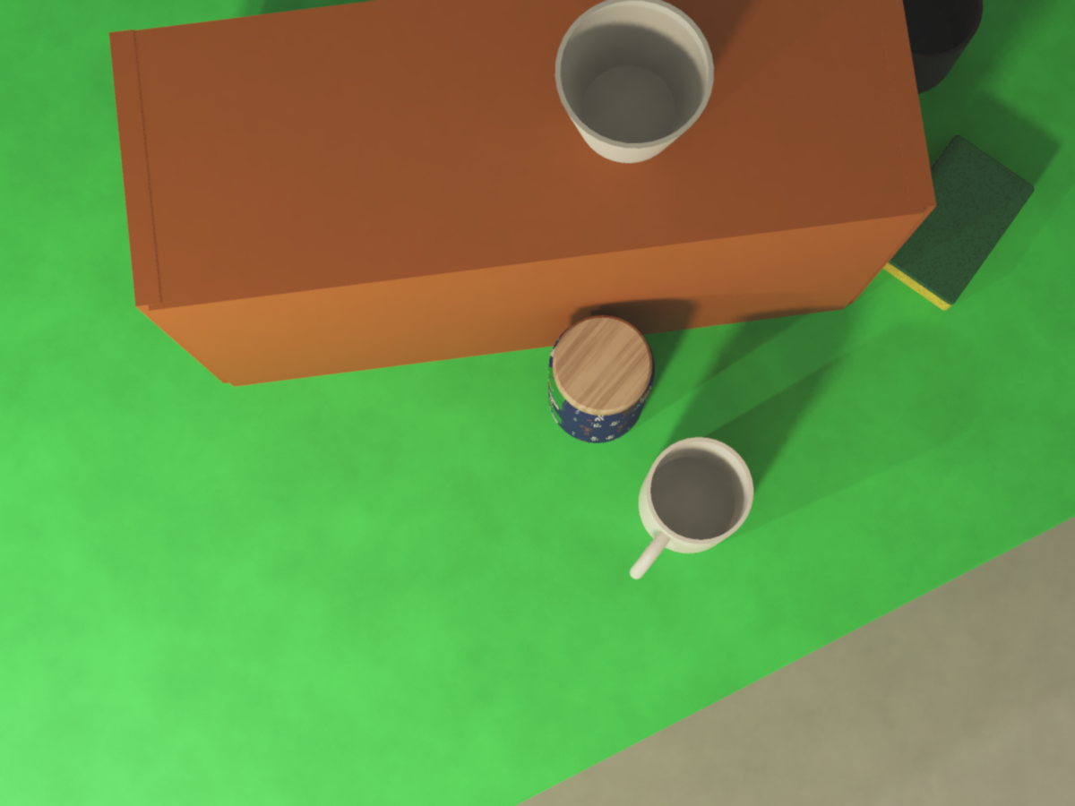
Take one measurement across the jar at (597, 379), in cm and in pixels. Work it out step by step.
Real size ≈ 7.2 cm
Endpoints: (548, 379), (653, 379)
Apparent size = 653 - 548 = 105 px
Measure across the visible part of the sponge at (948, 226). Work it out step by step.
Real size ≈ 11.8 cm
Endpoints: (908, 285), (995, 160)
Apparent size = √((995 - 908)² + (285 - 160)²) = 152 px
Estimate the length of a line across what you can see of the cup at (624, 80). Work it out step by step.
Real size ≈ 9.6 cm
Endpoints: (572, 119), (697, 26)
Apparent size = √((697 - 572)² + (119 - 26)²) = 156 px
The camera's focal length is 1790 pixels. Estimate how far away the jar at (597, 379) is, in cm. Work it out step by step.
Depth = focal length · real size / apparent size = 1790 · 7.2 / 105 = 122.7 cm
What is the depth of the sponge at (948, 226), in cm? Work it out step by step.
Depth = focal length · real size / apparent size = 1790 · 11.8 / 152 = 139.0 cm
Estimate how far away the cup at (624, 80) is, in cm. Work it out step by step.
Depth = focal length · real size / apparent size = 1790 · 9.6 / 156 = 110.2 cm
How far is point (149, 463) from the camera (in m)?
1.374
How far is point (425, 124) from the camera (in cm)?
110.2
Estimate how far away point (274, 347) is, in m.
1.247
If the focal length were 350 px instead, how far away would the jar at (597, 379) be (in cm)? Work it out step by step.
Depth = focal length · real size / apparent size = 350 · 7.2 / 105 = 24.0 cm
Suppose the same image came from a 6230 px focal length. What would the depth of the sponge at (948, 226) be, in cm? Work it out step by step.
Depth = focal length · real size / apparent size = 6230 · 11.8 / 152 = 483.6 cm
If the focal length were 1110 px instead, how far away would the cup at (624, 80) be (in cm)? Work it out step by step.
Depth = focal length · real size / apparent size = 1110 · 9.6 / 156 = 68.3 cm
